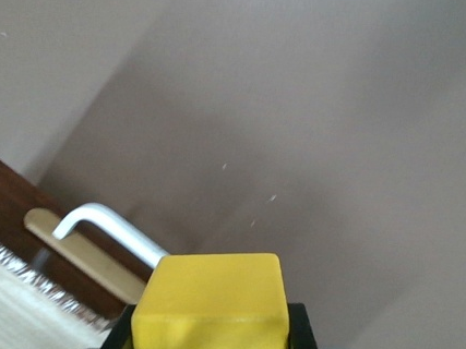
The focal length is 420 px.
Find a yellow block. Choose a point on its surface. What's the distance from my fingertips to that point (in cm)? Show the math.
Where the fingertips would meet: pixel (215, 324), depth ≈ 16.4 cm
Yellow block: pixel (210, 324), depth ≈ 13.1 cm
Forward = object depth - fingertip depth = 13.1 - 16.4 = -3.3 cm
Right of the fingertips ≈ 0.1 cm
Down from the fingertips ≈ -1.2 cm
Distance = √(forward² + right² + down²) = √((-3.3)² + 0.1² + (-1.2)²) = 3.5 cm
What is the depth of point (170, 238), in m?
0.422
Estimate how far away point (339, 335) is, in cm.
43.7
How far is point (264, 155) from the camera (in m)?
0.397
